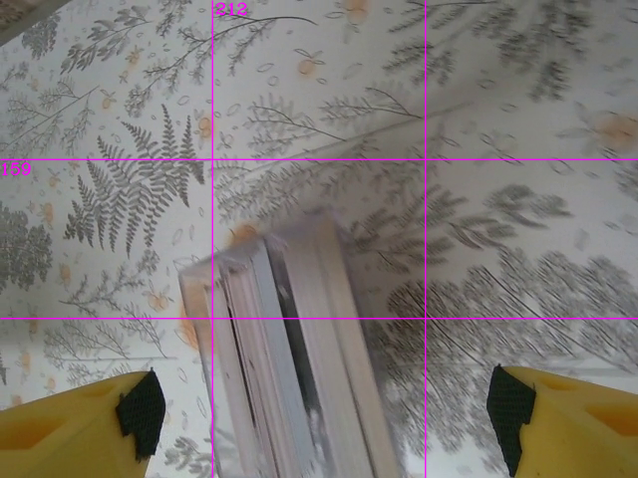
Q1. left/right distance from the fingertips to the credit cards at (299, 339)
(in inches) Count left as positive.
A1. +0.3

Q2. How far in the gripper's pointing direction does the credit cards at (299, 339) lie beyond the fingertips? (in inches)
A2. 1.6

